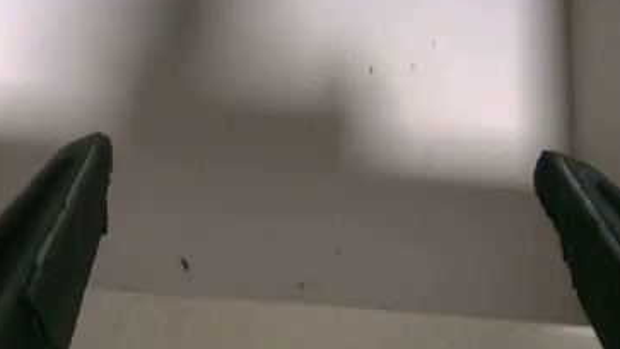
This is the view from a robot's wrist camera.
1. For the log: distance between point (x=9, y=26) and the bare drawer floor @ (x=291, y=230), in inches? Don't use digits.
seven inches
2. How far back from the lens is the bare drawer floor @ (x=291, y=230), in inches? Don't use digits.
eleven inches
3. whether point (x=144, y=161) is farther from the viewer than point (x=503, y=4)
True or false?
false
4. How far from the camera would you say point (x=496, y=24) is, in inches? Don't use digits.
thirteen inches
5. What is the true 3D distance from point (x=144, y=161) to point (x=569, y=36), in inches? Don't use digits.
ten inches
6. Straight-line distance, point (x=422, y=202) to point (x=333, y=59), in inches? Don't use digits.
four inches
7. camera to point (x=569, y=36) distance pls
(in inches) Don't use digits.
thirteen inches
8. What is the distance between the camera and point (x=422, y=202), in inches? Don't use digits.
twelve inches
